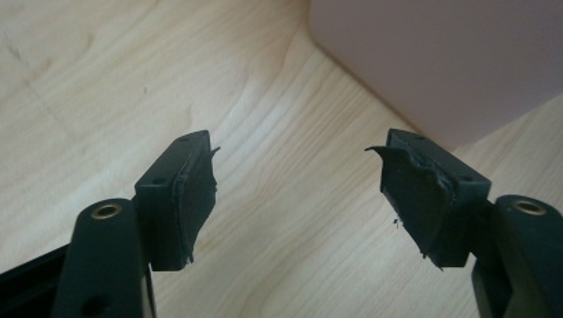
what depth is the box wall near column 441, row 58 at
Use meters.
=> Around 0.155 meters
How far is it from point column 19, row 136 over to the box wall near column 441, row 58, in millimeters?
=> Around 253 millimeters
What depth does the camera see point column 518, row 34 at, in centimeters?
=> Around 12.2 centimeters
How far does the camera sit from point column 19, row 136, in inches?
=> Around 7.3 inches
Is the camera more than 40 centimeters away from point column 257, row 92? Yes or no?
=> No
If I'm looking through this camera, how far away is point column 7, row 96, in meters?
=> Around 0.195 meters
